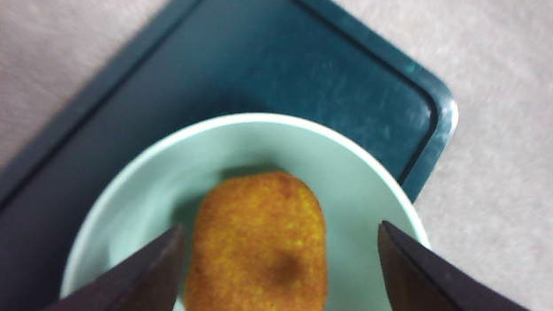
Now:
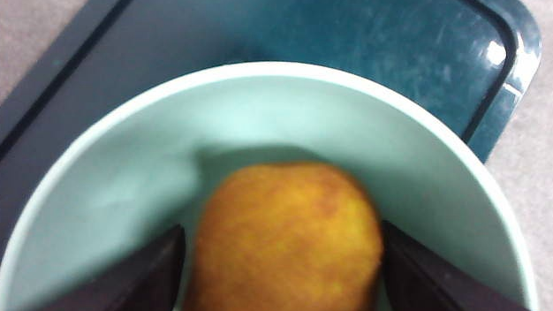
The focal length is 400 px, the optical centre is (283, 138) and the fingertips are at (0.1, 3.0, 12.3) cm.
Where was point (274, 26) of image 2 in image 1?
[257, 88]
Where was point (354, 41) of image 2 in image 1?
[318, 103]
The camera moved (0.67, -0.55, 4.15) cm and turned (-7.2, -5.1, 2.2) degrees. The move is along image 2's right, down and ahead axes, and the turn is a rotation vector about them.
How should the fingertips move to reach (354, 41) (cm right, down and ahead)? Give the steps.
In image 1: (318, 103)
Lens distortion: small
Without the rotation = (318, 103) rotated by (7.2, 5.1, -2.2) degrees = (353, 49)
Parallax in y = 49 − 41 = 8 px, too small to triangulate
Depth by eye ≈ 16.6 cm
Right of the camera = (x − centre x) × depth ÷ focal length = (354 − 283) × 16.6 ÷ 400 = 2.9 cm
Down from the camera = (y − centre y) × depth ÷ focal length = (41 − 138) × 16.6 ÷ 400 = -4.0 cm
From the fingertips = (right, down, depth) − fingertips = (2.9, -4.0, 16.6) − (0.1, 3.0, 12.3) = (2.8, -7.0, 4.3) cm
Would closing now pinch that exact spot? no
